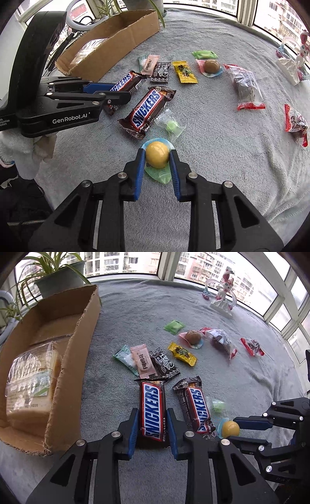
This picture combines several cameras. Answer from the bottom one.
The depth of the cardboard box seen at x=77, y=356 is 4.1 in.
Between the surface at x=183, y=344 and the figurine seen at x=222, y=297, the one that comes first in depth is the surface at x=183, y=344.
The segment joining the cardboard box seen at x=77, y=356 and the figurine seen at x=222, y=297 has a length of 21.2 in.
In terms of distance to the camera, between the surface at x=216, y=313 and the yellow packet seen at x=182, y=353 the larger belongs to the surface at x=216, y=313.
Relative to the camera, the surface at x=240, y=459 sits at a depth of 1.8 in.
